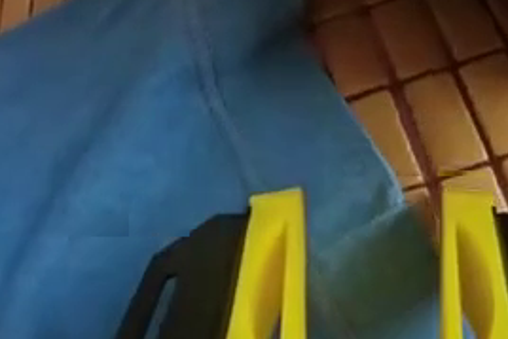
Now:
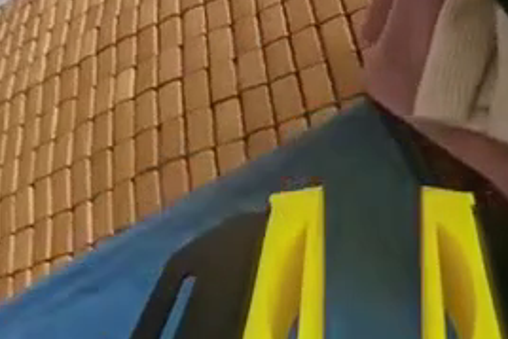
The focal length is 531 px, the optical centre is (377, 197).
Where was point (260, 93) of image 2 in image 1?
out of view
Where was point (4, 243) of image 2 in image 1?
out of view
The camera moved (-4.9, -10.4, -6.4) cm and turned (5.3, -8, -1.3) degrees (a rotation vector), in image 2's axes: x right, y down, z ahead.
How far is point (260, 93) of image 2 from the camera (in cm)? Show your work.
Match in image 1: out of view, so can't triangulate
Depth by eye ≈ 37.0 cm
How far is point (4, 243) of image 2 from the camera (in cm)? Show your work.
Match in image 1: out of view, so can't triangulate
Depth by eye ≈ 38.8 cm
